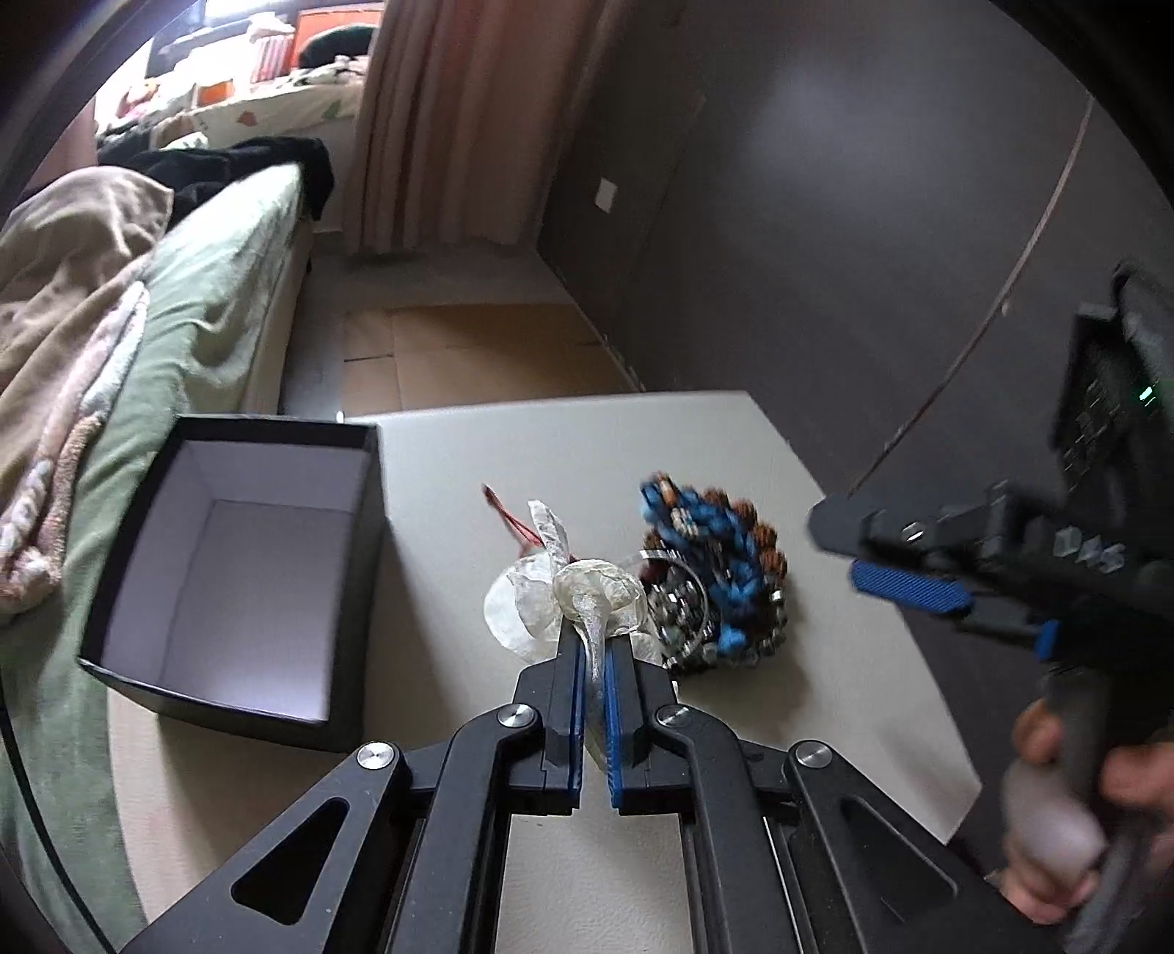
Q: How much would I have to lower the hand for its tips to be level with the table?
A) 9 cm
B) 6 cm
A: B) 6 cm
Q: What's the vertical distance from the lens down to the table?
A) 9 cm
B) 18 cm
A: B) 18 cm
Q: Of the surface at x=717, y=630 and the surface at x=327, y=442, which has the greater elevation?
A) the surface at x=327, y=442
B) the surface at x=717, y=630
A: A) the surface at x=327, y=442
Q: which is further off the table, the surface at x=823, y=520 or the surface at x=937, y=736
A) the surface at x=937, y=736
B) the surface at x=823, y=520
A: B) the surface at x=823, y=520
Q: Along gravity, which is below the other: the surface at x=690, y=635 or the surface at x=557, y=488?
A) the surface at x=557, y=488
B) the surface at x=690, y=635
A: A) the surface at x=557, y=488
